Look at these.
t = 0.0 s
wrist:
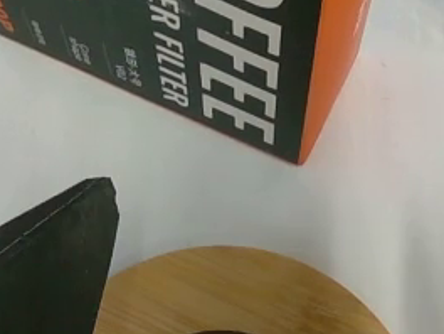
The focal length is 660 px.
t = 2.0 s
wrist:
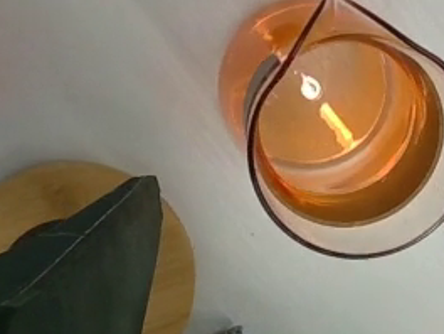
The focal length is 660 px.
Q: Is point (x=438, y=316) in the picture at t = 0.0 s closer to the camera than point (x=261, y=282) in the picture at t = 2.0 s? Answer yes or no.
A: yes
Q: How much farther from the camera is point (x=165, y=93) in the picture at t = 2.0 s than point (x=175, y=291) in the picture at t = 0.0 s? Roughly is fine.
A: 12cm
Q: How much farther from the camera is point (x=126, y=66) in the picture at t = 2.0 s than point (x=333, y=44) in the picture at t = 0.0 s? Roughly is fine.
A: 14cm
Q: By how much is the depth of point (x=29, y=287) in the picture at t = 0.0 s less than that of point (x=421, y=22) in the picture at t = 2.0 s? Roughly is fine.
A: 20cm
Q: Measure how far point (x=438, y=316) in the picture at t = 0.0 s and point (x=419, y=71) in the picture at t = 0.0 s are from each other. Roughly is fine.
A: about 9cm
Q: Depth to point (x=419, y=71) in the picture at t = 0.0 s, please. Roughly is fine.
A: about 24cm
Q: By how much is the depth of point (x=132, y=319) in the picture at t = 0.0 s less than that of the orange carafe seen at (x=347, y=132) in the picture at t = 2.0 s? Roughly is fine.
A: 12cm
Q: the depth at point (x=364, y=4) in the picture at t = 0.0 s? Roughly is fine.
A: about 19cm
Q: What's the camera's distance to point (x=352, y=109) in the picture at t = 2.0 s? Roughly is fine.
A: about 32cm
